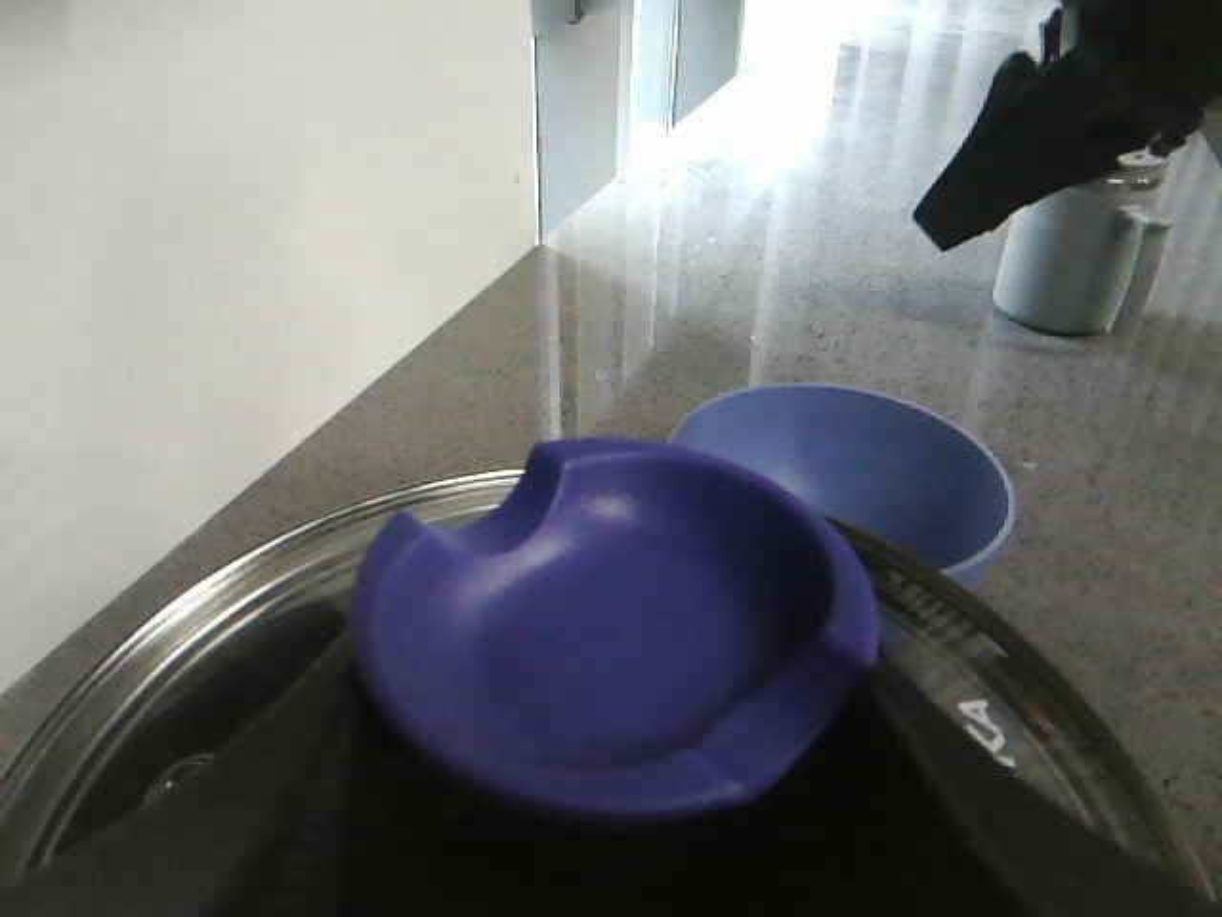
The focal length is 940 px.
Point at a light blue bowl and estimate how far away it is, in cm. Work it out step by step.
Pixel: (871, 459)
Endpoints: (732, 393), (1010, 528)
Size in the image = sqrt((1010 - 732)^2 + (528 - 393)^2) = 309 px
True size: about 14.3 cm
Depth = focal length * true size / size in the image = 940 * 14.3 / 309 = 43.5 cm
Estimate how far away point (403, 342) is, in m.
0.620
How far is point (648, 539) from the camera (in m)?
0.132
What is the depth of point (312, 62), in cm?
46.9
